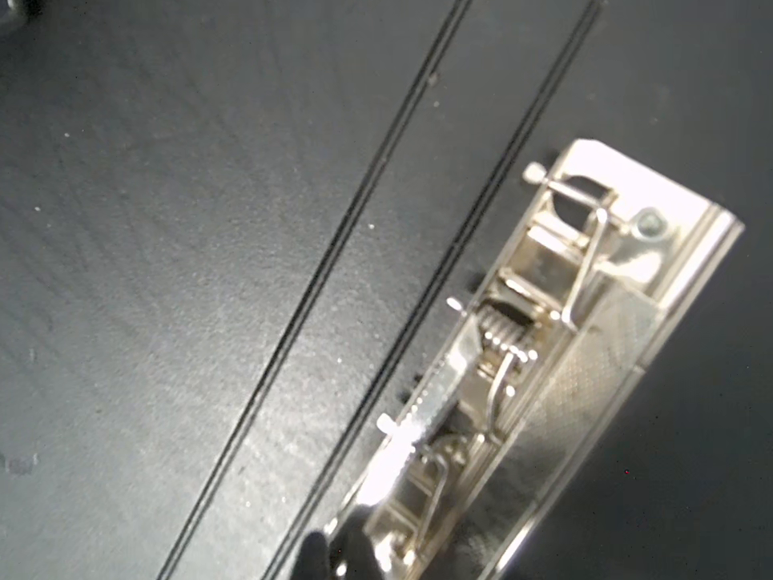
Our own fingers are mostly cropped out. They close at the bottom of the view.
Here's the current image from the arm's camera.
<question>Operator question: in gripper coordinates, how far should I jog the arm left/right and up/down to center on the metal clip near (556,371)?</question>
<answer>3.8 centimeters to the right; 3.0 centimeters up</answer>
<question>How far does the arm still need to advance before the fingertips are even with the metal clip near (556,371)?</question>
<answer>roughly 1.1 centimeters</answer>
